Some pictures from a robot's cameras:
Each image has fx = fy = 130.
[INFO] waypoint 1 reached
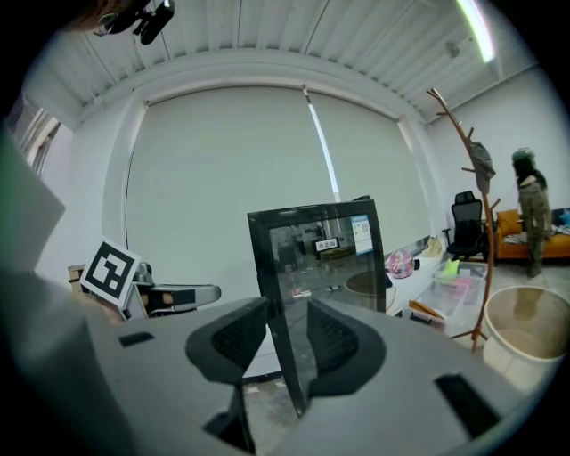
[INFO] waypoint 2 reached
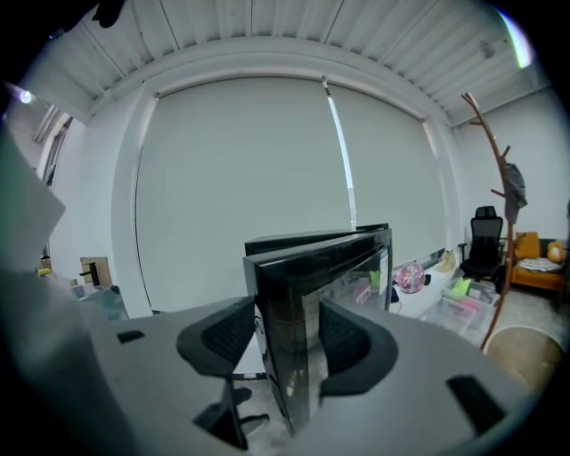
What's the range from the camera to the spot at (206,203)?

81.5 cm

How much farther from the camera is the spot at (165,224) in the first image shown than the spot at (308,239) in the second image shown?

48.1 cm

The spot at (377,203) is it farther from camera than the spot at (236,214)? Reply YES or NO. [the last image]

YES

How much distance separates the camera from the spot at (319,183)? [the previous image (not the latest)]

103.6 cm

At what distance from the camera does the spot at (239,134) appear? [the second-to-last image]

91.1 cm

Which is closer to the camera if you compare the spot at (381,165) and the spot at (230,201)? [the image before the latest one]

the spot at (230,201)

